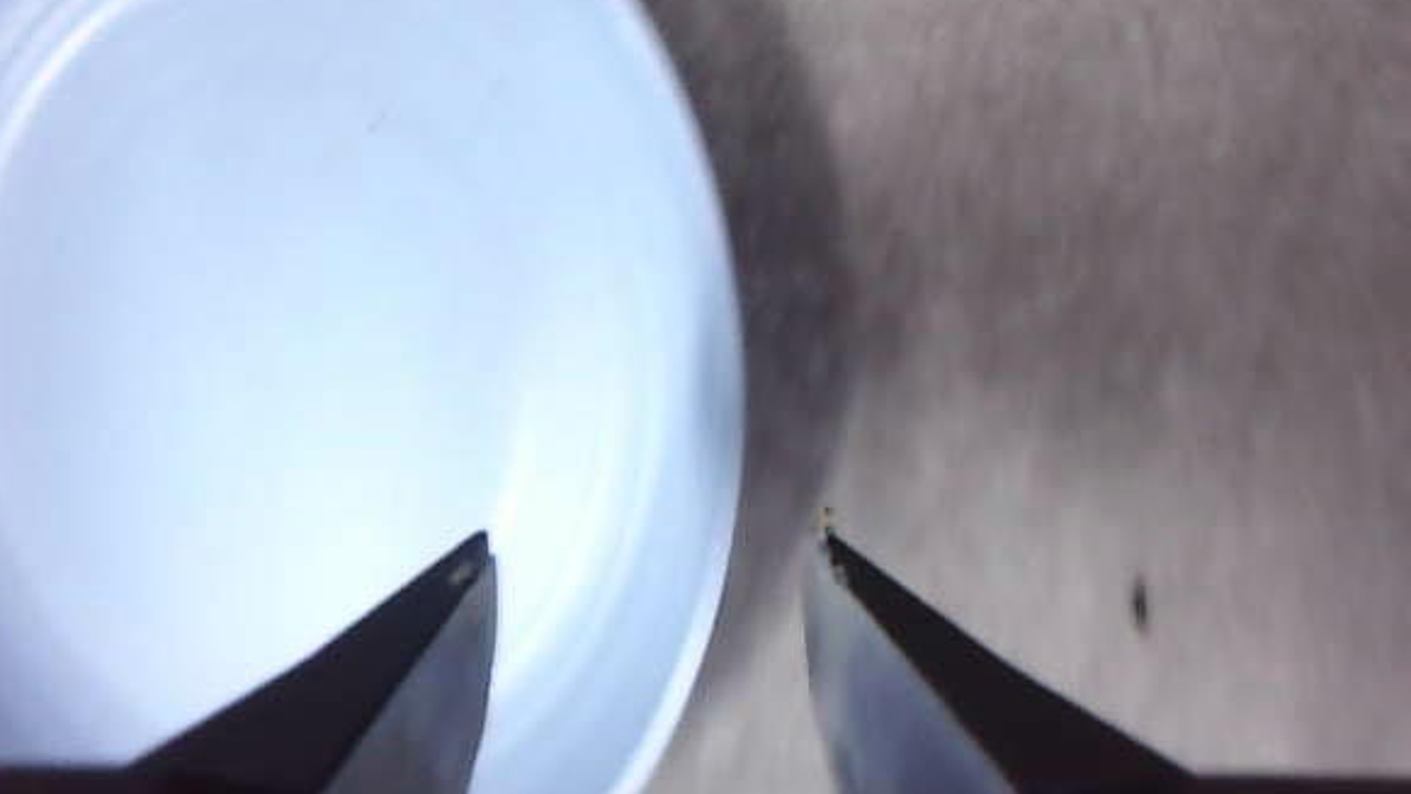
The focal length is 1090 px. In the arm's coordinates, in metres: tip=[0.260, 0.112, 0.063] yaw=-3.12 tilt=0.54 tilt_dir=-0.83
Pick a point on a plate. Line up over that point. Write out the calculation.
Plate: at (297, 261)
Going straight down, the gripper lands at: (779, 545)
Gap right in the picture ≈ -0.088 m
Gap up in the picture ≈ 0.047 m
Picture right, in the arm's axes = (cos(yaw), sin(yaw)) = (cos(-3.12), sin(-3.12)) = (-1.000, -0.022)
Picture up, in the arm's axes = (-sin(yaw), cos(yaw)) = (0.022, -1.000)
Move = gap right × picture right + gap up × picture up = -0.088 × (-1.000, -0.022) + 0.047 × (0.022, -1.000) = (0.089, -0.045) m
New position = tip + move = (0.260, 0.112) + (0.089, -0.045) = (0.349, 0.067) m
Distance to move = √(0.089² + (-0.045)²) = 0.100 m
Lined up before moving (within 0.02 m)? 0.100 ≥ 0.02, so no
